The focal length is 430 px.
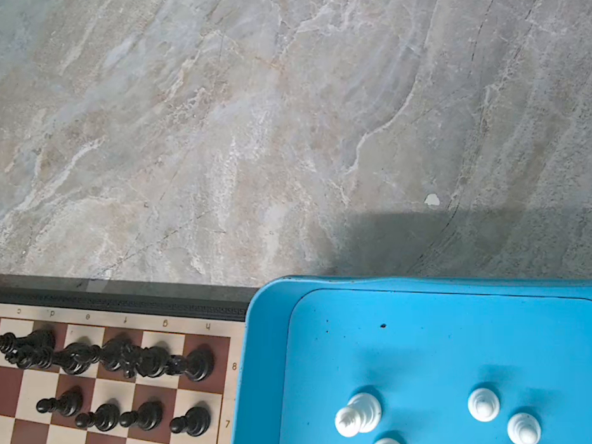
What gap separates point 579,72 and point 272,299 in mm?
212

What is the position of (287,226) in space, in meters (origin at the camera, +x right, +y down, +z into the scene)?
(-0.004, 0.004, 0.284)

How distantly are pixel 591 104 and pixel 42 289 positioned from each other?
377 millimetres

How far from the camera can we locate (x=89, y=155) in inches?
14.44

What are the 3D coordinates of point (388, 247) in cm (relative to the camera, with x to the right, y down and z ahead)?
(5.7, 1.5, 25.4)

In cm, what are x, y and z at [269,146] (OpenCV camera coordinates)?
(-1.6, -4.7, 30.6)

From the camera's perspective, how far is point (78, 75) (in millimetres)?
396

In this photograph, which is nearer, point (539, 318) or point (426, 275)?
point (539, 318)

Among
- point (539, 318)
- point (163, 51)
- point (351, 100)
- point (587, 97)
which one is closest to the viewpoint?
point (539, 318)

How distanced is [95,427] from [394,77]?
11.20 inches

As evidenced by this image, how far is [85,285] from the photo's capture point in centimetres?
33.3

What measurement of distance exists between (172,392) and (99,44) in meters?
0.282

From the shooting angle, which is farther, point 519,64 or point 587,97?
point 519,64

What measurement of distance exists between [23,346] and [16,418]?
0.058 meters

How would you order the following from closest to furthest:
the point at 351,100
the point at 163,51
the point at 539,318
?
the point at 539,318, the point at 351,100, the point at 163,51

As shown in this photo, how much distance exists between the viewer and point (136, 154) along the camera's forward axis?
35.0 cm

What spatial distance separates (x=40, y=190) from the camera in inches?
14.84

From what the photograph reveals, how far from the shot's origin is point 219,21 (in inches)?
13.94

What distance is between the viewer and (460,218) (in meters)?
0.243

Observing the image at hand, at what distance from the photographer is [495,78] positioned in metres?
0.259

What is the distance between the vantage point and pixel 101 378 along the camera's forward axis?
0.287 m

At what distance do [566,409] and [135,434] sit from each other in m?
0.247

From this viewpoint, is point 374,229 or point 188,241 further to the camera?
point 188,241
